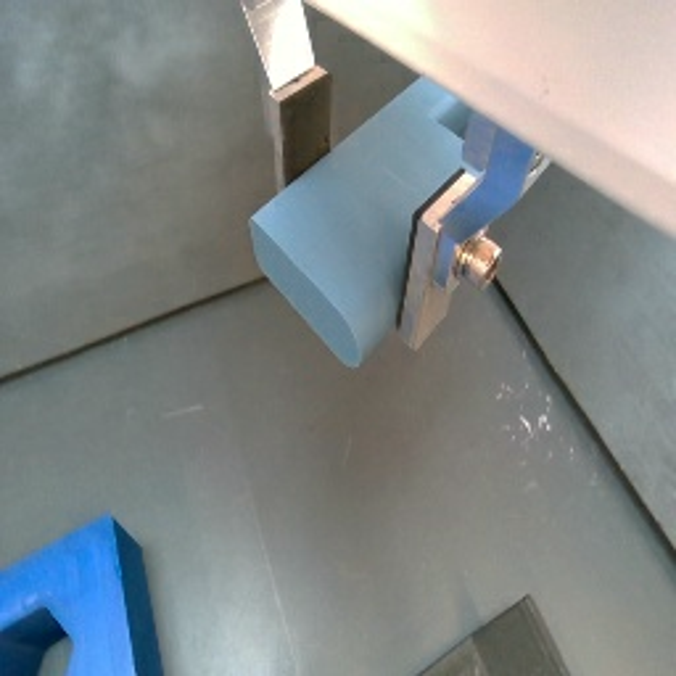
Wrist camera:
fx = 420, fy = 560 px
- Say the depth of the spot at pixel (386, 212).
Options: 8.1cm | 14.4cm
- 14.4cm
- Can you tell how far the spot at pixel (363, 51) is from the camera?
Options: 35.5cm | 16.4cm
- 35.5cm
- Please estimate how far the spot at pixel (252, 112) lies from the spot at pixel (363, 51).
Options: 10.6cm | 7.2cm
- 10.6cm
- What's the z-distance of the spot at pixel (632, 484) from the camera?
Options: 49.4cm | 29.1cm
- 29.1cm
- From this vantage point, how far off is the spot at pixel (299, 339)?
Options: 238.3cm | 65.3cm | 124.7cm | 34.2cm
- 34.2cm
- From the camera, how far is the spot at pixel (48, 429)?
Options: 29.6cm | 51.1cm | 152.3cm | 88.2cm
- 29.6cm
